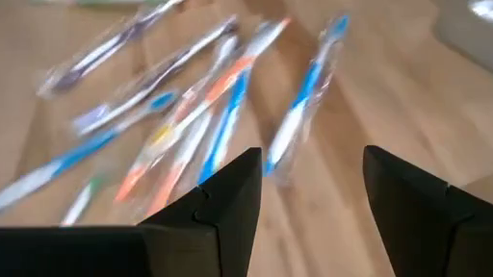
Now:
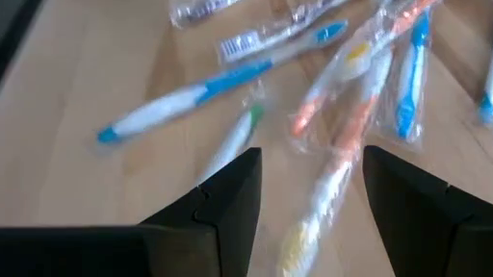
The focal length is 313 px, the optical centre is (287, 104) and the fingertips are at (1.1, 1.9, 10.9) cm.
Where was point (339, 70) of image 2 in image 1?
[147, 150]
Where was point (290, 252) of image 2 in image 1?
out of view
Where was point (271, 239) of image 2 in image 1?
out of view
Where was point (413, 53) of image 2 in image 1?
[225, 116]
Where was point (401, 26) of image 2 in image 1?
[215, 92]
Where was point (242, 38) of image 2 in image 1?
[92, 113]
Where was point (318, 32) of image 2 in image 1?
[153, 101]
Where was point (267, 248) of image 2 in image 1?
out of view
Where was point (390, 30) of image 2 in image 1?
[204, 99]
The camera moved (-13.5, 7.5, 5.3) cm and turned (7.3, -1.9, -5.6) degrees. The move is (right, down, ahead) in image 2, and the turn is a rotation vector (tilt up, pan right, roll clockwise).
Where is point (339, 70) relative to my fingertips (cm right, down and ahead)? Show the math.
In image 1: (147, 150)
Lens distortion: small
Corrected for the turn = (147, 150) rotated by (-7.3, 1.9, 5.6) degrees = (150, 177)
Shift in x = 150 - 339 = -189 px
Pixels from centre = 150 - 287 = -137 px
Depth = (focal length × move right - pixels from centre × move ahead) / shift = (313 × (-13.5) - (-137) × 5.3) / (-189) = (-4225.5 - (-726.1)) / (-189) = -3499.4 / (-189) = 18.5 cm
Right of the camera = (x - centre x) × depth / focal length = (339 - 287) × 18.5 / 313 = 3.1 cm
Down from the camera = (y - centre y) × depth / focal length = (70 - 104) × 18.5 / 313 = -2.0 cm
Offset = (right, down, depth) - fingertips = (3.1, -2.0, 18.5) - (1.1, 1.9, 10.9) = (2.0, -3.9, 7.6) cm
Between the fingers? no
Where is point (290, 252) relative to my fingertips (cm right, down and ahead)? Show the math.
In image 1: out of view, so can't triangulate
Estimated depth ≈ 14.1 cm
Right of the camera = (x - centre x) × depth / focal length = (290 - 287) × 14.1 / 313 = 0.1 cm
Down from the camera = (y - centre y) × depth / focal length = (252 - 104) × 14.1 / 313 = 6.7 cm
Offset = (right, down, depth) - fingertips = (0.1, 6.7, 14.1) - (1.1, 1.9, 10.9) = (-1.0, 4.8, 3.2) cm
Between the fingers? no
